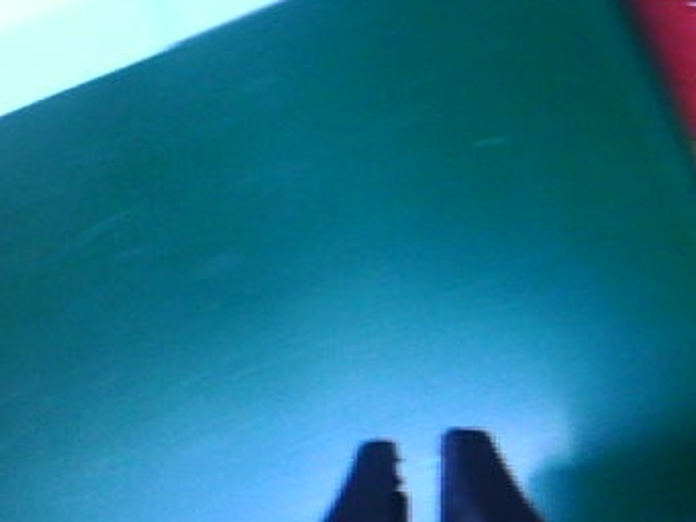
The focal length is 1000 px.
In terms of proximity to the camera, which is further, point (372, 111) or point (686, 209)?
point (372, 111)

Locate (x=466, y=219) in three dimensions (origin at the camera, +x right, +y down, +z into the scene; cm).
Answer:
(2.7, -0.9, 22.6)

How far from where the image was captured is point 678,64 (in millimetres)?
292

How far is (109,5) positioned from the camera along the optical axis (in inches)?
13.73

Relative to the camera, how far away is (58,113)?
0.258m

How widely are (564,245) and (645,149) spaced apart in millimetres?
28

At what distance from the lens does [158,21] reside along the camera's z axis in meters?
0.343

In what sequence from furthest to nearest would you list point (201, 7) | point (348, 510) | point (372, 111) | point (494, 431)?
point (201, 7) → point (372, 111) → point (494, 431) → point (348, 510)

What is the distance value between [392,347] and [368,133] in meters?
0.051

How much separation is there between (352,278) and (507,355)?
1.56 inches

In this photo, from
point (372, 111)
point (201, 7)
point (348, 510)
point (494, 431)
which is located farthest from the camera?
point (201, 7)

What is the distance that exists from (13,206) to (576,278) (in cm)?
13.9

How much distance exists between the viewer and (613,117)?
0.223 metres

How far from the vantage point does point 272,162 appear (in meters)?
0.241

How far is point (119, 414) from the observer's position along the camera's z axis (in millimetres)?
237

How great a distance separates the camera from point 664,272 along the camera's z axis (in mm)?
213

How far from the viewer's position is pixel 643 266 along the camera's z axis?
21.4cm

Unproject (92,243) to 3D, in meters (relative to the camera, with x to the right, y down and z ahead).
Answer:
(-0.061, -0.004, 0.248)

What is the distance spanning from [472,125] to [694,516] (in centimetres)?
9.7

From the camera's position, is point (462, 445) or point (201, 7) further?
point (201, 7)

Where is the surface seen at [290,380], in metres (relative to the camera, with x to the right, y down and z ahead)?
(-0.013, 0.027, 0.229)

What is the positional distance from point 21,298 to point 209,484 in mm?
66

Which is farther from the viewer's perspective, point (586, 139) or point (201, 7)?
point (201, 7)
